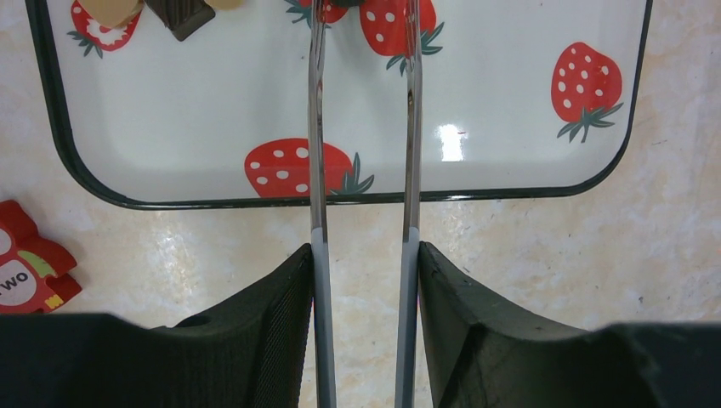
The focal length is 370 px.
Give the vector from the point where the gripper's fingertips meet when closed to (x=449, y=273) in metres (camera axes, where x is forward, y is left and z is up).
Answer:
(-0.040, -0.025, -0.001)

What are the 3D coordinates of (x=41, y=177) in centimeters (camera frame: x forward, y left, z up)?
(22.1, 19.8, 1.6)

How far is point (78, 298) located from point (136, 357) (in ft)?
0.879

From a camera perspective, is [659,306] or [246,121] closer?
[246,121]

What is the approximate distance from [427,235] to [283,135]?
0.120 metres

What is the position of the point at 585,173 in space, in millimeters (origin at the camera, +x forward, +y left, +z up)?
(252, -151, 21)

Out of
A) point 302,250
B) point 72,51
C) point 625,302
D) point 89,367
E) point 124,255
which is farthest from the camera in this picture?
point 625,302

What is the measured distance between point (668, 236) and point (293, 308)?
0.322m

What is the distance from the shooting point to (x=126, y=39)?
8.13 inches

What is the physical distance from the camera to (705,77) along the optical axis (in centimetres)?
26.1

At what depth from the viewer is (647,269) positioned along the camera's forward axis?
29.3 cm

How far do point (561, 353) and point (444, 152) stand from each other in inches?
8.28

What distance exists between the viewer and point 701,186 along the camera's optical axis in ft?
0.924

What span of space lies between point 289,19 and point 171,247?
0.534 feet

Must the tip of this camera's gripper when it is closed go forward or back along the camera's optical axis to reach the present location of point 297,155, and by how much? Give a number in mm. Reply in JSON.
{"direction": "forward", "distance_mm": 85}

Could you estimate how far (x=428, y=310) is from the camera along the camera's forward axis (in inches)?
4.77

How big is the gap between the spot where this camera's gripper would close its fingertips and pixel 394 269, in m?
0.121

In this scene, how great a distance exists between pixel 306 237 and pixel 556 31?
0.700ft

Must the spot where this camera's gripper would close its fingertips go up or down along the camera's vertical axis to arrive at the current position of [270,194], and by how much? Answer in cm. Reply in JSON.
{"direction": "up", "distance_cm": 2.5}

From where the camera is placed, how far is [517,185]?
0.825 feet

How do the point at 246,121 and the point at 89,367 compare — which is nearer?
the point at 89,367

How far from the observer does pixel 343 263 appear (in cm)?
25.9

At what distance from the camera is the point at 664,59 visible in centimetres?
25.4

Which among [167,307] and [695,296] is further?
[695,296]

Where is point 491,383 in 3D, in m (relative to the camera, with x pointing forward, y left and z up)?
(0.063, -0.022, -0.031)

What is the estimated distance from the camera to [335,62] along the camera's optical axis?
8.84 inches

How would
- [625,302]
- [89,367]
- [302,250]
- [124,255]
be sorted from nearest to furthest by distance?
[89,367] < [302,250] < [124,255] < [625,302]
